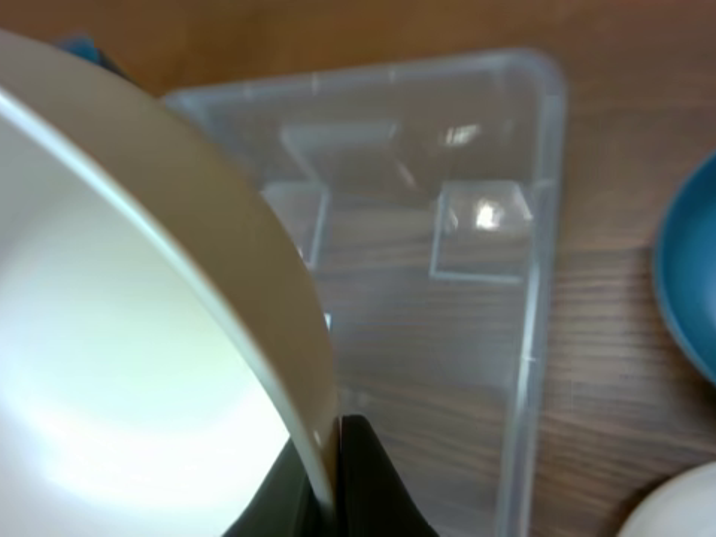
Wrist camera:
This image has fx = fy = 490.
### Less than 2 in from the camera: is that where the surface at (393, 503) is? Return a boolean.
False

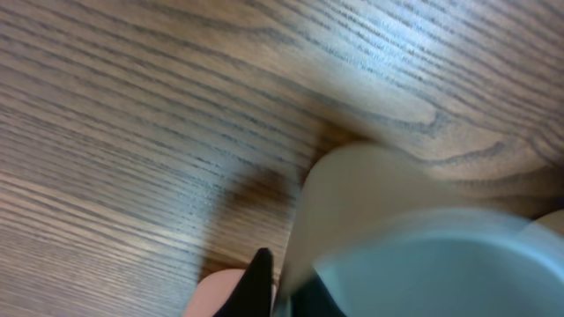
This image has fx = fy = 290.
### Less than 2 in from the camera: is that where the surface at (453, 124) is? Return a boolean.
False

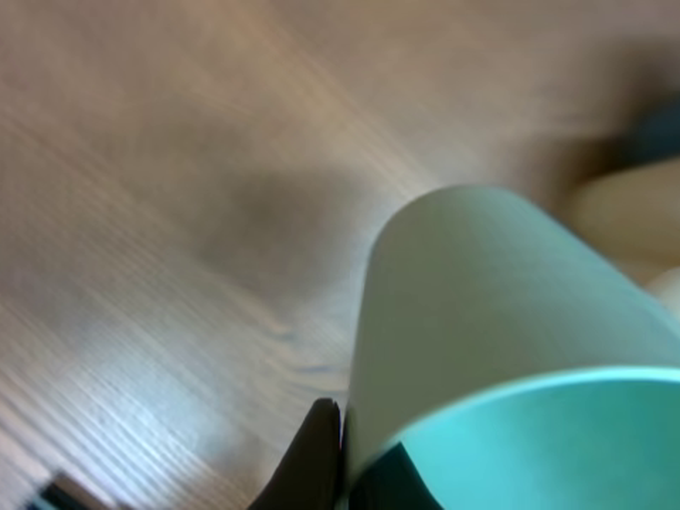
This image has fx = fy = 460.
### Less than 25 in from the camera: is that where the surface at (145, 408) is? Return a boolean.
True

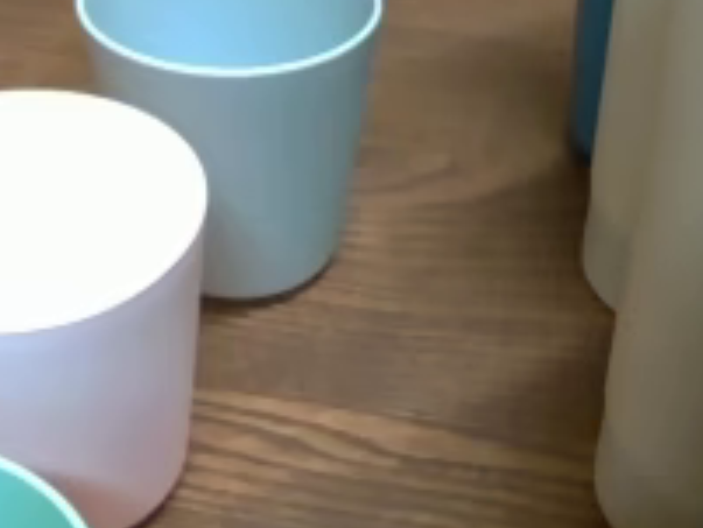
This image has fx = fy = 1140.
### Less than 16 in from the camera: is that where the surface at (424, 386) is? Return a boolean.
True

